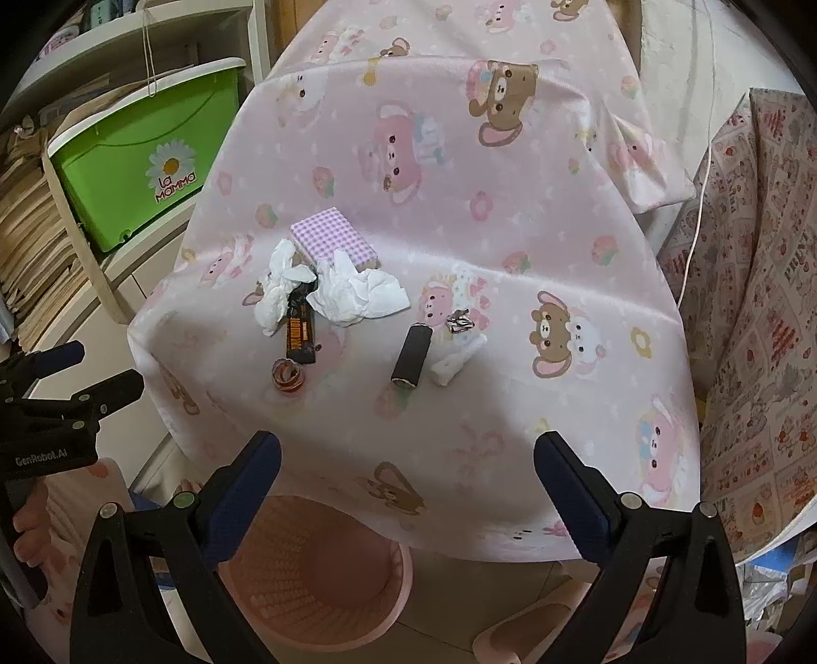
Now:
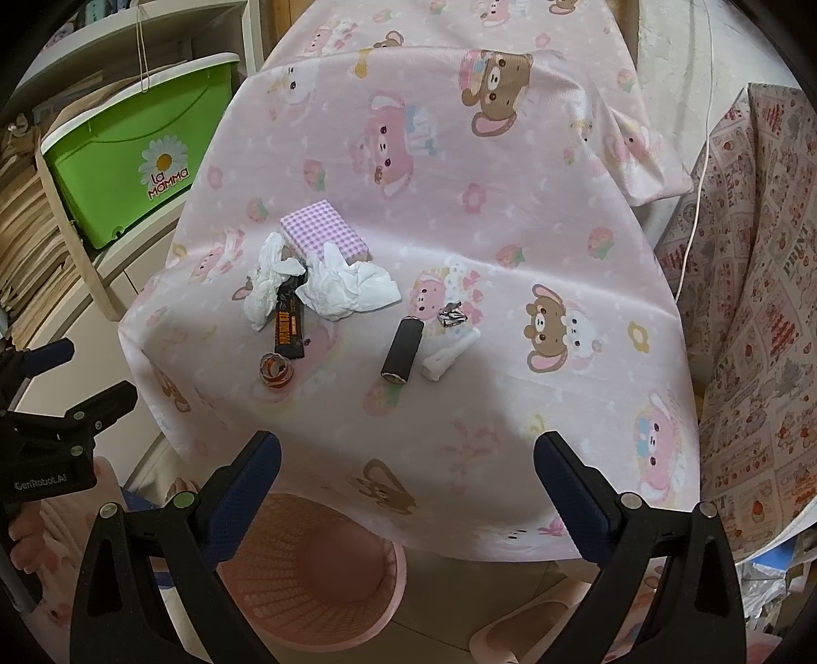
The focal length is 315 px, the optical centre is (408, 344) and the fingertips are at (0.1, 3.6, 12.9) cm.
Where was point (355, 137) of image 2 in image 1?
[363, 145]
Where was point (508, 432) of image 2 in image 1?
[514, 435]
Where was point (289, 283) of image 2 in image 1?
[299, 289]
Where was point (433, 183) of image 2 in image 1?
[441, 191]
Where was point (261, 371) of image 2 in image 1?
[273, 376]
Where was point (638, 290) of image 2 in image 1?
[641, 296]
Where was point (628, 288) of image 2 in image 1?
[632, 294]
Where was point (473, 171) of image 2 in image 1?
[480, 180]
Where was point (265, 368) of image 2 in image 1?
[278, 372]
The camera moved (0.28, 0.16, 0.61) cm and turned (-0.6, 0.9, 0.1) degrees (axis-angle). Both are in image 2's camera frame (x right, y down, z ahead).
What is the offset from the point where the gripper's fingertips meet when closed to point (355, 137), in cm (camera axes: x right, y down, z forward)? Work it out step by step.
Same point in image 1: (363, 145)
Lens distortion: too large to triangulate
Estimated depth ≈ 22.2 cm
Right of the camera ≈ -4.5 cm
Down from the camera ≈ -17.5 cm
From the fingertips = (right, down, depth) − fingertips = (-4.5, -17.5, 22.2) − (0.1, 3.6, 12.9) = (-4.6, -21.1, 9.3) cm
Between the fingers? no
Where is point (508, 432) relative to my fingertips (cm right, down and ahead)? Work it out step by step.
Same point in image 1: (514, 435)
Lens distortion: small
With the camera's turn undone = (514, 435) rotated by (0.6, -0.9, -0.1) degrees = (508, 431)
Parallax in y = 431 − 432 = -1 px, too small to triangulate
Estimated depth ≈ 17.6 cm
Right of the camera ≈ 6.0 cm
Down from the camera ≈ 5.3 cm
From the fingertips = (right, down, depth) − fingertips = (6.0, 5.3, 17.6) − (0.1, 3.6, 12.9) = (5.9, 1.7, 4.7) cm
Between the fingers? no
